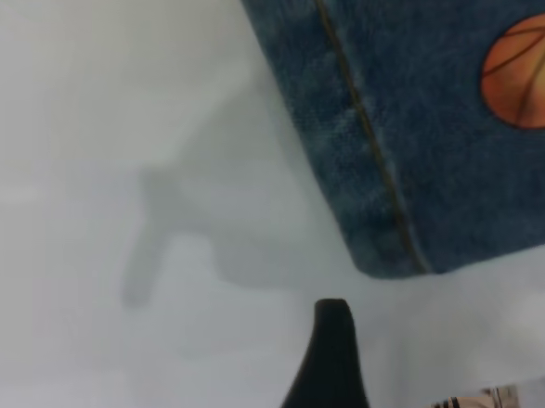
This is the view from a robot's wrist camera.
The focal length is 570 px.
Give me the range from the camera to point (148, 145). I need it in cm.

18 centimeters

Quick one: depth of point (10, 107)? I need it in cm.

18 centimeters

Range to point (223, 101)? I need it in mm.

166 millimeters

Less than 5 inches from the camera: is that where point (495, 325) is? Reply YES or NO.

NO

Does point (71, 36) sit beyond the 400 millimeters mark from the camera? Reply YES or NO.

NO

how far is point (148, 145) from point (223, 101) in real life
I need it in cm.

3 centimeters

